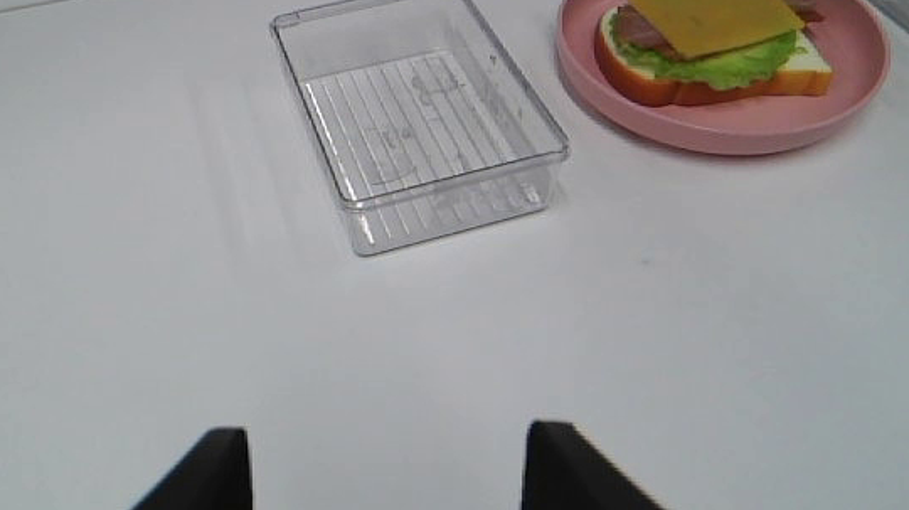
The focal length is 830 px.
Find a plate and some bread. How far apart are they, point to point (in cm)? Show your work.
Plate: at (753, 125), depth ≈ 52.7 cm
Bread: at (807, 74), depth ≈ 53.1 cm
Difference across the image ≈ 4.8 cm
Depth difference = 53.1 - 52.7 = 0.4 cm
Distance = √(difference across the image² + depth difference²) = √(4.8² + 0.4²) = 4.8 cm
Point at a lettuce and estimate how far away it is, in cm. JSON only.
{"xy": [739, 66], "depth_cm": 53.2}
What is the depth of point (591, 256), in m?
0.470
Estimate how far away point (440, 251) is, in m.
0.477
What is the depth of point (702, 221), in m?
0.483
